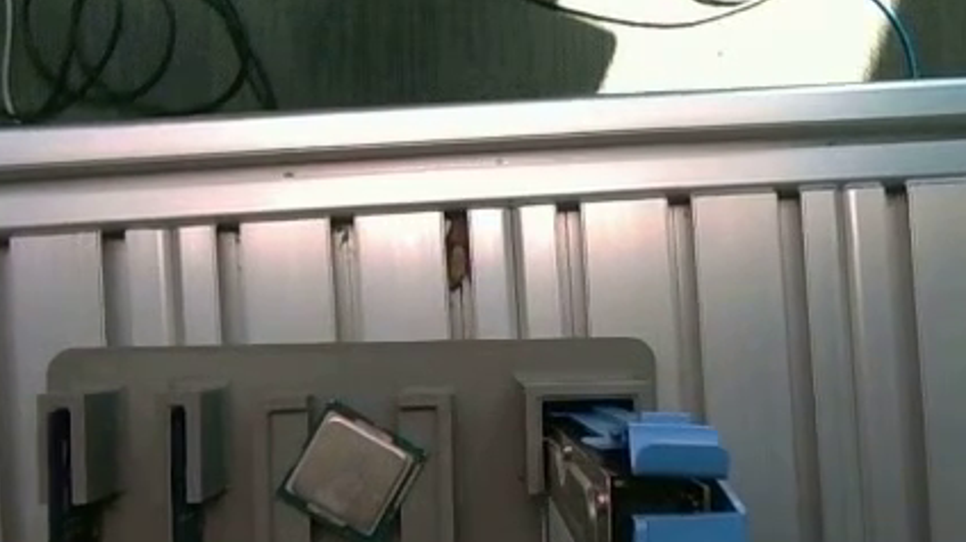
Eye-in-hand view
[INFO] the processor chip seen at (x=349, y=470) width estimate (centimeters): 3.5
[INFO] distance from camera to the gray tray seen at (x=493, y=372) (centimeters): 31.0
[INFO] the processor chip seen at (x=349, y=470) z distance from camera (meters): 0.295
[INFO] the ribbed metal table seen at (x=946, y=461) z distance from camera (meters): 0.327
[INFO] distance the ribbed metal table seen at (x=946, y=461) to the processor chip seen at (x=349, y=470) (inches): 8.4
